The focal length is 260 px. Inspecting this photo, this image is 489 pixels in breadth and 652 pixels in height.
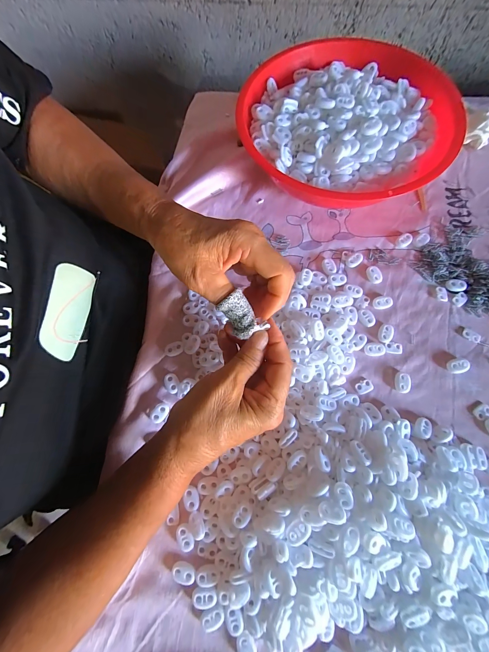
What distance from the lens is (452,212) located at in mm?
339

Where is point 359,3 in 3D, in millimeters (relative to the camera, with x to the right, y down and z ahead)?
(196, -549, 440)

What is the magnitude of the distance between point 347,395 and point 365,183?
0.758 feet

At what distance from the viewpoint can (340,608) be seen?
214 mm

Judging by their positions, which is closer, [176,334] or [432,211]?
[176,334]

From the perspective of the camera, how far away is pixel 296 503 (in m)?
0.230

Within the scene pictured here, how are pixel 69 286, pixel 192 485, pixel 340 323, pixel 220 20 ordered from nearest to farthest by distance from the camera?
1. pixel 69 286
2. pixel 192 485
3. pixel 340 323
4. pixel 220 20

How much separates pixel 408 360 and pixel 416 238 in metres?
0.157

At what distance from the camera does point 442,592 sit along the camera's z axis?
20.5cm

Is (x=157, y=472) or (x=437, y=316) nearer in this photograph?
(x=157, y=472)

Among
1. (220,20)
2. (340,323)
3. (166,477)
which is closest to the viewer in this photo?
(166,477)

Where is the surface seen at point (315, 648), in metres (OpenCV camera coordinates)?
(0.061, 0.277, 0.221)

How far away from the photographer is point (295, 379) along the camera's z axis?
0.275 metres

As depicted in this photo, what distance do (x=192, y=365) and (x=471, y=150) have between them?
18.92 inches

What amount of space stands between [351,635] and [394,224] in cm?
42.4

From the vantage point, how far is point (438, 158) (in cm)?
27.9

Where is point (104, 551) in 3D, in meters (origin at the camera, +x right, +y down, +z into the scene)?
(-0.103, 0.166, 0.190)

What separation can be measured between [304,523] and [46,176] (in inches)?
15.95

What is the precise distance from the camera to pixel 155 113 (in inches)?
26.78

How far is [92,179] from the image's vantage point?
0.242 metres

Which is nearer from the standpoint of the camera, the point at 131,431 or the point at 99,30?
the point at 131,431

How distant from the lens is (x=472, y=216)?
336 mm

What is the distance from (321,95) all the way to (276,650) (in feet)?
1.819
